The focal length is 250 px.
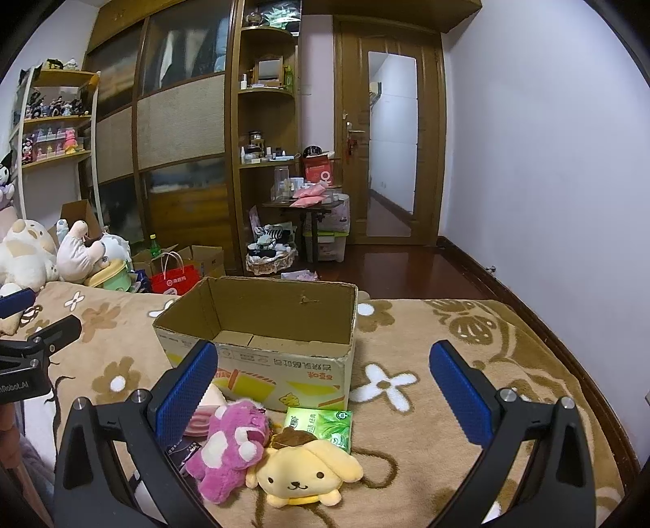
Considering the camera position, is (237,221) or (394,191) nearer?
(237,221)

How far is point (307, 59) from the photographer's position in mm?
1422

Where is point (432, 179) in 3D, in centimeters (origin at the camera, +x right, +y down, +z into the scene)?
(89.8, -75.3, 185.3)

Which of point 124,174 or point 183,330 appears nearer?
point 183,330

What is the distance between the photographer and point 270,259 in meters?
1.320

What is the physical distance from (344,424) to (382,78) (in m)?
2.183

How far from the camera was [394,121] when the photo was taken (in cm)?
169.3

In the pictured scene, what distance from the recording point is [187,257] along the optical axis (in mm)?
1326

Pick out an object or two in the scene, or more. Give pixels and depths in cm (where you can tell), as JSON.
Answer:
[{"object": "open brown cardboard box", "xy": [260, 325], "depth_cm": 40.1}, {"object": "bed", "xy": [444, 409]}, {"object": "toys", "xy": [260, 451], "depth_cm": 17.4}, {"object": "flowered tan blanket", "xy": [491, 357], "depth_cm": 32.3}]

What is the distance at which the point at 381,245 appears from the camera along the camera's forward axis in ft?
6.988

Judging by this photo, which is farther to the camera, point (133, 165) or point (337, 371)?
point (133, 165)

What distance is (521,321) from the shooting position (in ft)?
1.391

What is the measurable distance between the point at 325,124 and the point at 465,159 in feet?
3.612

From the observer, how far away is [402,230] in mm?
2092

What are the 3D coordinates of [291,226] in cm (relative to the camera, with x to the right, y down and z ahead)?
(-21.2, -28.8, 163.8)

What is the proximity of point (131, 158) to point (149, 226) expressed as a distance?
49.8 centimetres

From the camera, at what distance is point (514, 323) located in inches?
16.39

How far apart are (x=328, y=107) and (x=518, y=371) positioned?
6.358 ft
